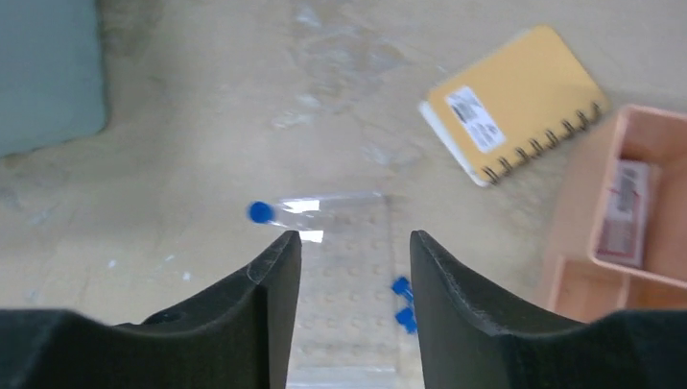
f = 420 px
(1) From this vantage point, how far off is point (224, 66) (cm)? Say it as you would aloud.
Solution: thirty-six centimetres
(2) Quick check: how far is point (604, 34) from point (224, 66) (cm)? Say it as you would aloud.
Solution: thirty centimetres
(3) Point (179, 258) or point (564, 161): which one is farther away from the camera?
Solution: point (179, 258)
